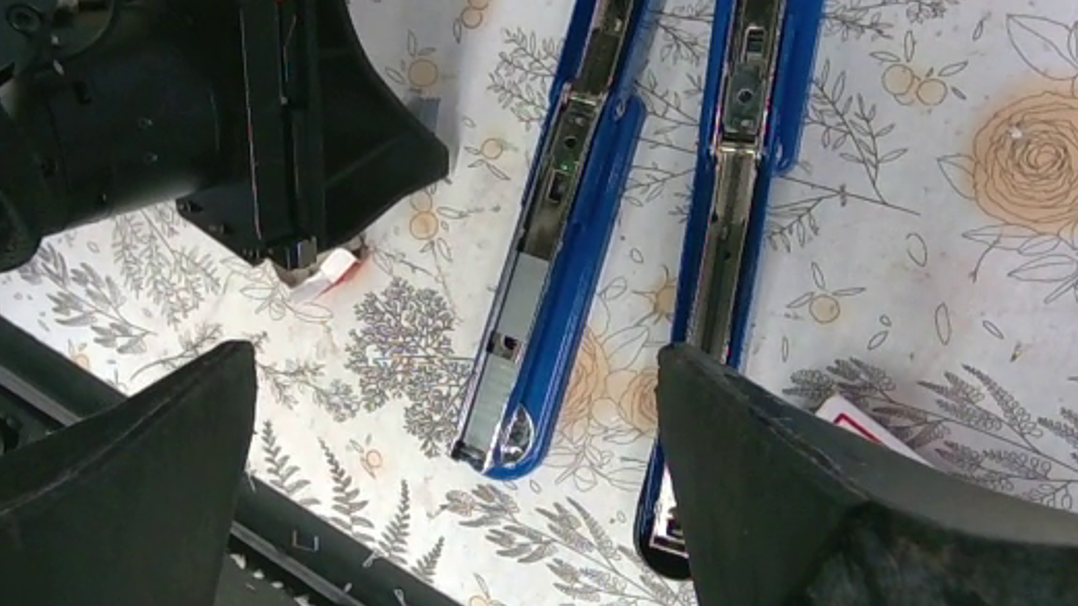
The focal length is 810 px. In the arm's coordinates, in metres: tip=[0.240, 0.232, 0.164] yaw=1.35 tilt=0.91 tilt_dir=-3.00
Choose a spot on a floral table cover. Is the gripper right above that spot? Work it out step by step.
Floral table cover: pixel (936, 292)
Going straight down, the gripper lands at: (644, 296)
Gap right in the image ≈ 0.092 m
Gap up in the image ≈ 0.004 m
Image right, in the arm's axes = (cos(yaw), sin(yaw)) = (cos(1.35), sin(1.35)) = (0.219, 0.976)
Image up, in the arm's axes = (-sin(yaw), cos(yaw)) = (-0.976, 0.219)
Move = gap right × image right + gap up × image up = 0.092 × (0.219, 0.976) + 0.004 × (-0.976, 0.219) = (0.016, 0.091) m
New position = tip + move = (0.240, 0.232) + (0.016, 0.091) = (0.256, 0.323) m
Length of the move = √(0.016² + 0.091²) = 0.092 m
Lined up (within 0.02 m)? 0.092 ≥ 0.02, so no
